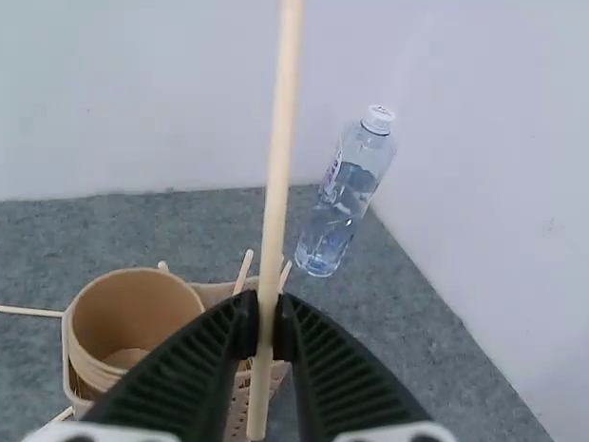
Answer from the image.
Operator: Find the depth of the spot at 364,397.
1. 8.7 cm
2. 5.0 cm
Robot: 1
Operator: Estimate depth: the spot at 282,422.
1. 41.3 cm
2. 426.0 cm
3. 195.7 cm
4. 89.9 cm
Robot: 1
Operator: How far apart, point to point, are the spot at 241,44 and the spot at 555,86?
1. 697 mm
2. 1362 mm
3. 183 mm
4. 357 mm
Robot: 4
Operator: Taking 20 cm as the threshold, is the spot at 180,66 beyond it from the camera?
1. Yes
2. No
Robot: 1
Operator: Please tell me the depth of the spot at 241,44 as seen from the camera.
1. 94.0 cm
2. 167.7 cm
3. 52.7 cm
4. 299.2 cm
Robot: 3
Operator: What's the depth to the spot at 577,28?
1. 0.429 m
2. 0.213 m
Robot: 1
